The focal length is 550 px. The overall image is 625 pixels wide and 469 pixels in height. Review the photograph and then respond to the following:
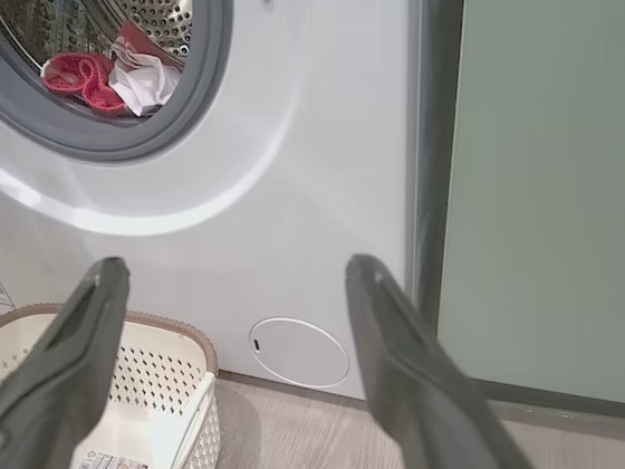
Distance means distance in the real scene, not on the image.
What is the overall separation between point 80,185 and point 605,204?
494mm

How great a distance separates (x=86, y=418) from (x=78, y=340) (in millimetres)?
12

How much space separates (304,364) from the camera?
63.1 centimetres

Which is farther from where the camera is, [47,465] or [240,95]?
[240,95]

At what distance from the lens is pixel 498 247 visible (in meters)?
0.484

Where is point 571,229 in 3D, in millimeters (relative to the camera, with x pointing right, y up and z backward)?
(201, 4, -458)

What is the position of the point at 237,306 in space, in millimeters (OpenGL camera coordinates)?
(-83, -80, -600)

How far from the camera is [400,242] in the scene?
0.494 metres

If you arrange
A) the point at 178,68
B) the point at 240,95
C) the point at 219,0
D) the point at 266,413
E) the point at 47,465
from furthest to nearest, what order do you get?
the point at 266,413 → the point at 178,68 → the point at 240,95 → the point at 219,0 → the point at 47,465

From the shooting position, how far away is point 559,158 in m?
0.425

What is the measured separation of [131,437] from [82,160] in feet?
1.113

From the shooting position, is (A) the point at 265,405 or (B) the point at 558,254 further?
(A) the point at 265,405

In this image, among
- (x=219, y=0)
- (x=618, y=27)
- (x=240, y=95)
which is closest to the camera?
(x=618, y=27)

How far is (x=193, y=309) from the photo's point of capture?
62.5cm

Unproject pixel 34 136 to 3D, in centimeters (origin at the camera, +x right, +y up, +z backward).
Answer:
(-30.0, 10.6, -55.5)

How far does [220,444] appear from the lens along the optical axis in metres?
0.639

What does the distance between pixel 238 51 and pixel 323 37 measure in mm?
82

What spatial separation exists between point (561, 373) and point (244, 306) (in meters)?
0.316

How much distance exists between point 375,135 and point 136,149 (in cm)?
24.2

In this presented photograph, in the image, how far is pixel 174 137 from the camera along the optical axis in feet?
1.683

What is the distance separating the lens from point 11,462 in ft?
0.204

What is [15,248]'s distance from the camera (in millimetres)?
653

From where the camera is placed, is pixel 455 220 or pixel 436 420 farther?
pixel 455 220
